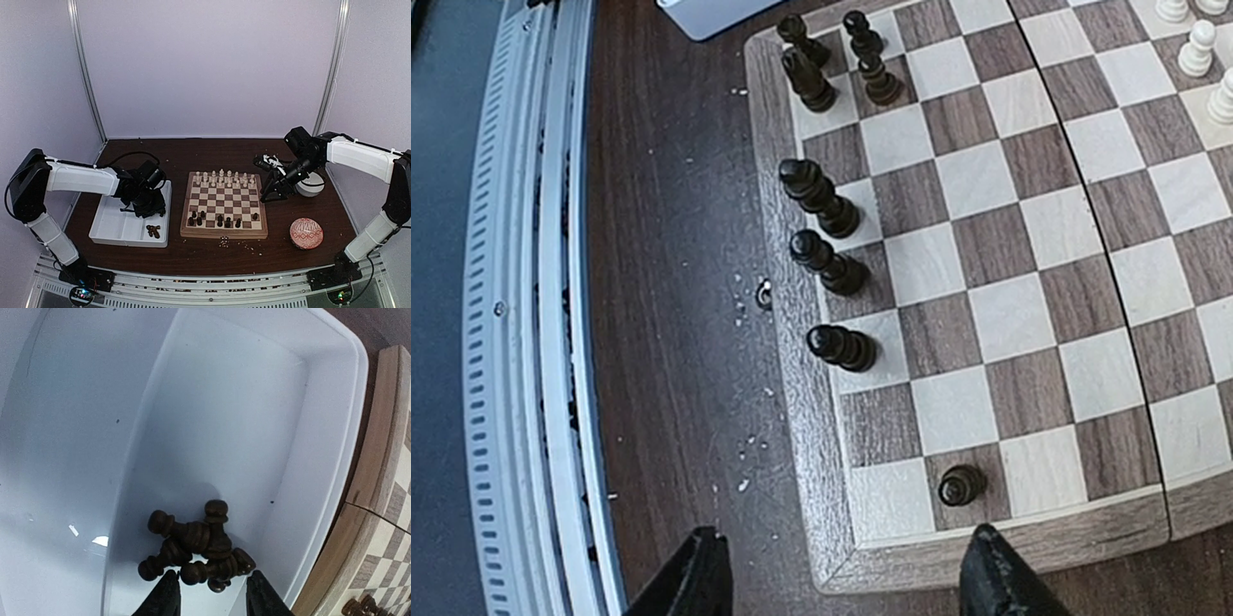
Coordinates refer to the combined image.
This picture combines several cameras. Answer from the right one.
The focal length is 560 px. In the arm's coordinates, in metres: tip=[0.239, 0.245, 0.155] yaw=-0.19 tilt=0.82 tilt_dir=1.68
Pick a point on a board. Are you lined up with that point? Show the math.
Board: pixel (1008, 241)
Going straight down, the gripper lands at: (937, 499)
Gap right in the image ≈ 0.036 m
Gap up in the image ≈ 0.100 m
Image right, in the arm's axes = (cos(yaw), sin(yaw)) = (cos(-0.19), sin(-0.19)) = (0.982, -0.189)
Image up, in the arm's axes = (-sin(yaw), cos(yaw)) = (0.189, 0.982)
Move = gap right × image right + gap up × image up = 0.036 × (0.982, -0.189) + 0.100 × (0.189, 0.982) = (0.054, 0.091) m
Target = tip + move = (0.239, 0.245) + (0.054, 0.091) = (0.293, 0.336) m
Distance to move = √(0.054² + 0.091²) = 0.106 m
Lined up (within 0.02 m)? 0.106 ≥ 0.02, so no
